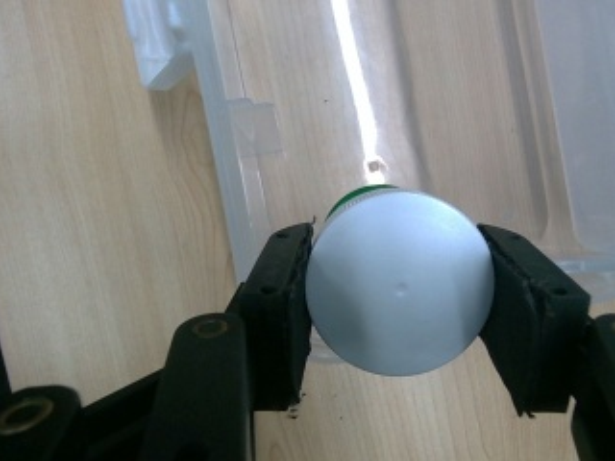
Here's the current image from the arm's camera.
Would you say the white cap at (400, 264) is wider than 3.1 inches?
no
How far away does the white cap at (400, 264) sit from the point where this was shot? Tell me briefly.
About 3.3 inches.
